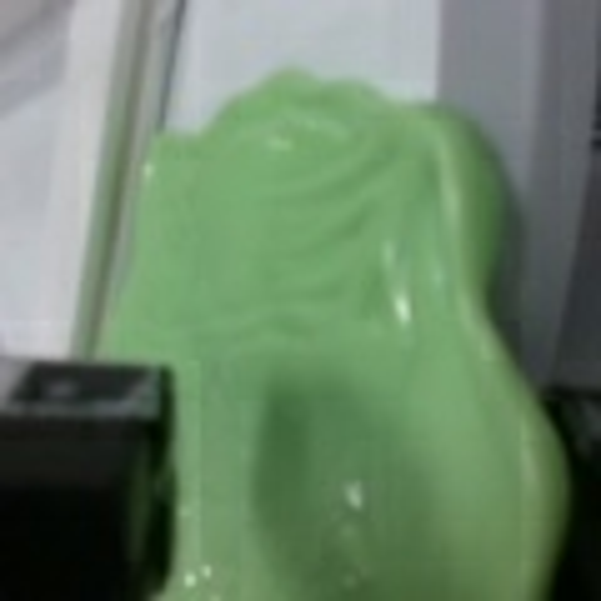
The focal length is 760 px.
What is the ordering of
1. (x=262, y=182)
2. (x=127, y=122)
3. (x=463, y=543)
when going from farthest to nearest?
(x=127, y=122), (x=262, y=182), (x=463, y=543)

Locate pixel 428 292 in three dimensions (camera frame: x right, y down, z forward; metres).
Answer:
(0.007, -0.002, 0.054)

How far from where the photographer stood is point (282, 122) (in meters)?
0.069

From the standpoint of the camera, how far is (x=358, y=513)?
0.198ft

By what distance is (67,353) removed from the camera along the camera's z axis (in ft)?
0.332

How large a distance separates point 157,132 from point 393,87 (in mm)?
41

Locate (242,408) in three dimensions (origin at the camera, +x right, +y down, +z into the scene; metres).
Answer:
(-0.008, 0.008, 0.074)

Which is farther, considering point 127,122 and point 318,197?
point 127,122

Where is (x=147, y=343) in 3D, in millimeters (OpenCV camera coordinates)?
(-21, 2, 91)

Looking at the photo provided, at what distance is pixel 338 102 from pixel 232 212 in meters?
0.018

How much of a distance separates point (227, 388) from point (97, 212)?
0.033m

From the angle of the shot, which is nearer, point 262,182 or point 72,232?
point 262,182

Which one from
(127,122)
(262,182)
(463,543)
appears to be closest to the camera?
(463,543)

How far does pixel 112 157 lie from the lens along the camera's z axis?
9.3 centimetres

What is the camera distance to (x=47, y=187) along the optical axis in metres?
0.114

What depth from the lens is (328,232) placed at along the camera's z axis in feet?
0.207

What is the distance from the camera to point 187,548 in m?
0.084

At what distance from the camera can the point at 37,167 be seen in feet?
0.381

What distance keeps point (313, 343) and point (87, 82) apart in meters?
0.050

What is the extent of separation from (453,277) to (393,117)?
1.4 cm

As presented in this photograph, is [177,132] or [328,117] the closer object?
[328,117]

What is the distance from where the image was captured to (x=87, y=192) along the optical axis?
0.094m
